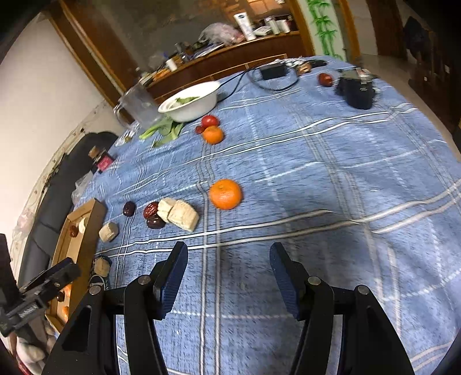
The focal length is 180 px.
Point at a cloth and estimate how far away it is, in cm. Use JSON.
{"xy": [357, 191], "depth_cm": 13.8}
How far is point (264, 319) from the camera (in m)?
0.117
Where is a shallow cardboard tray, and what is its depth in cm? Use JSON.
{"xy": [80, 247], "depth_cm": 23.4}
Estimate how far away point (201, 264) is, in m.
0.171
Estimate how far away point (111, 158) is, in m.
0.466
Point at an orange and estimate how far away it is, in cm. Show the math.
Position in the image: (224, 193)
Endpoints: (214, 183), (237, 205)
Span in pixels = sqrt((237 - 214)^2 + (205 - 183)^2) = 32 px
True span: about 3.4 cm
Distance = focal length * true span / span in pixels = 180 * 3.4 / 32 = 19.1 cm
